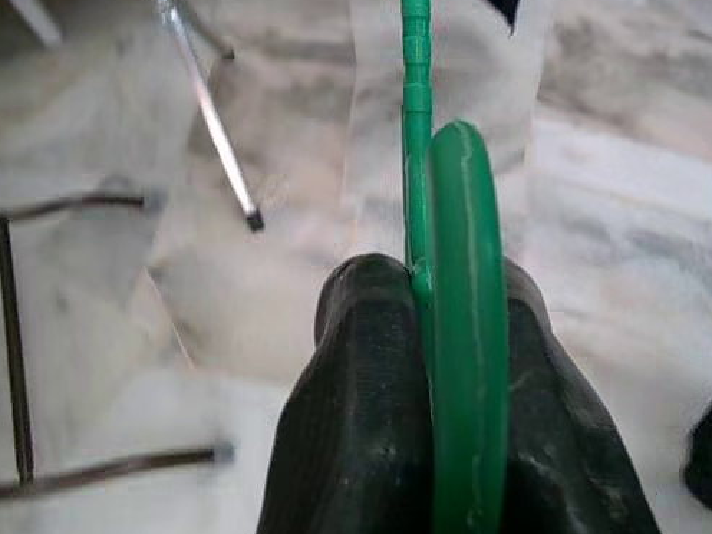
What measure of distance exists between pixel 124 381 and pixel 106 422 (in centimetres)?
6.1

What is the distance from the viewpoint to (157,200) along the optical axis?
102.9 cm

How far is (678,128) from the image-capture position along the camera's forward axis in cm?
92.3

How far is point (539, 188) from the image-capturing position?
0.91 m

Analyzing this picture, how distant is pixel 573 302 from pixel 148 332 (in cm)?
63.6

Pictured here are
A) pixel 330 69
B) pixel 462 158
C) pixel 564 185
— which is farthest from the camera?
pixel 330 69

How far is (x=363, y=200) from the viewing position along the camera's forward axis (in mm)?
960

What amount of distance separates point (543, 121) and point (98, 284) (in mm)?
792

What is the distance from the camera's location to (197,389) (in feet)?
2.79

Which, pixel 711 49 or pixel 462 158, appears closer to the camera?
pixel 462 158

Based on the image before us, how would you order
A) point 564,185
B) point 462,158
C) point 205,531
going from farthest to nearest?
point 564,185
point 205,531
point 462,158

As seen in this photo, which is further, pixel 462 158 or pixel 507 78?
pixel 507 78

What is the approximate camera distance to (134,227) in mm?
1006

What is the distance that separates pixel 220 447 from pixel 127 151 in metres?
0.60

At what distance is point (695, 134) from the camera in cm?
91.1

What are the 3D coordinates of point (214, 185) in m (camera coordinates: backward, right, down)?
(-1.026, -0.248, -0.143)

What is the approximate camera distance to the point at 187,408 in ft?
2.75

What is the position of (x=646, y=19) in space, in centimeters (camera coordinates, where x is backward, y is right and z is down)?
(-105.0, 55.3, -47.1)

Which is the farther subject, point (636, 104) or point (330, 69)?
point (330, 69)

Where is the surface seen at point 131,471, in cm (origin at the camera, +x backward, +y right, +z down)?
(-73.3, -27.4, 25.0)

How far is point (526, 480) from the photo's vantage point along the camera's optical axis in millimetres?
54

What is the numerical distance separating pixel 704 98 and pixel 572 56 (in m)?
0.24

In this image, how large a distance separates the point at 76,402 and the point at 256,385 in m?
0.27
